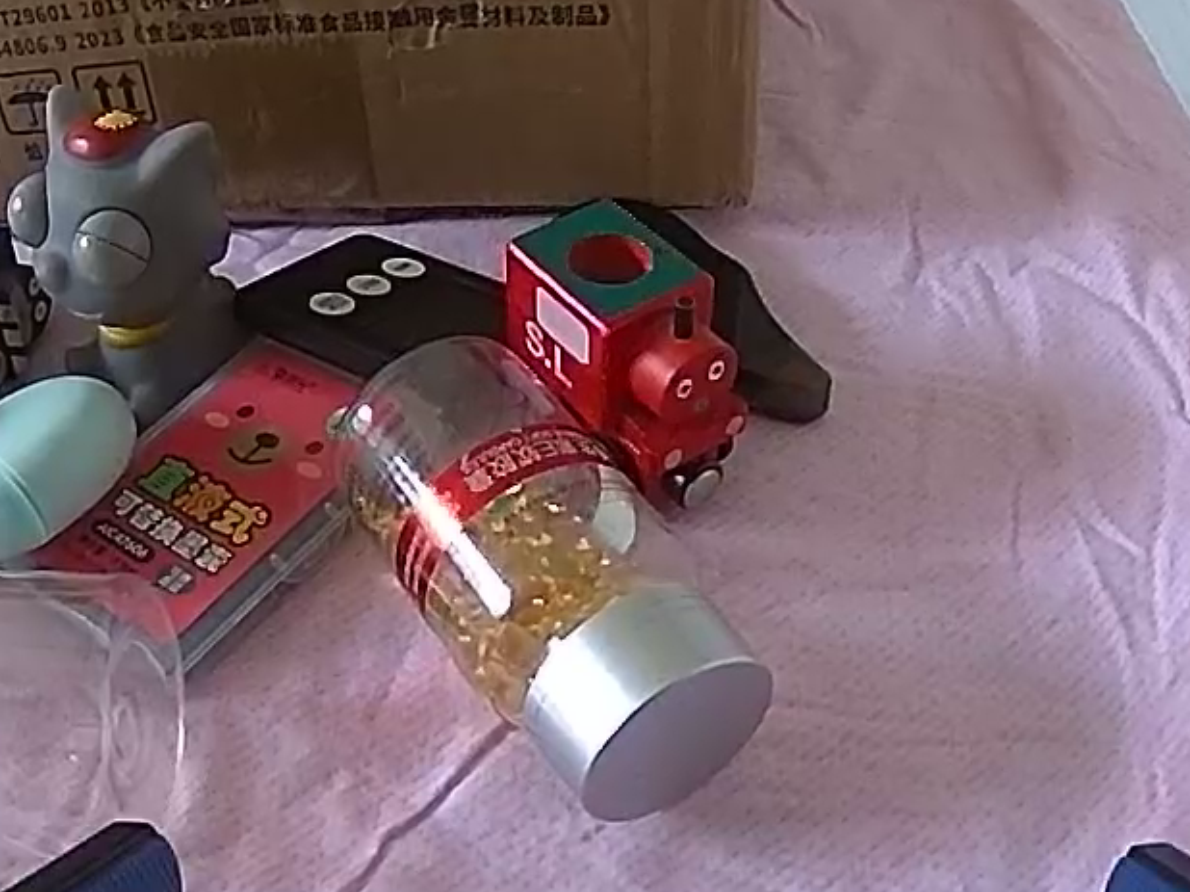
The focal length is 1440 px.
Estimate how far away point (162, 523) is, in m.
0.29
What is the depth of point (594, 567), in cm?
24.1
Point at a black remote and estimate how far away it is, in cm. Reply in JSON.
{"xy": [370, 303], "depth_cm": 32.6}
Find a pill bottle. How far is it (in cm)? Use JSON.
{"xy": [553, 573], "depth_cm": 24.1}
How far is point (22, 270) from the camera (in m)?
0.33
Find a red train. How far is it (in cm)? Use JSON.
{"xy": [630, 341], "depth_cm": 27.8}
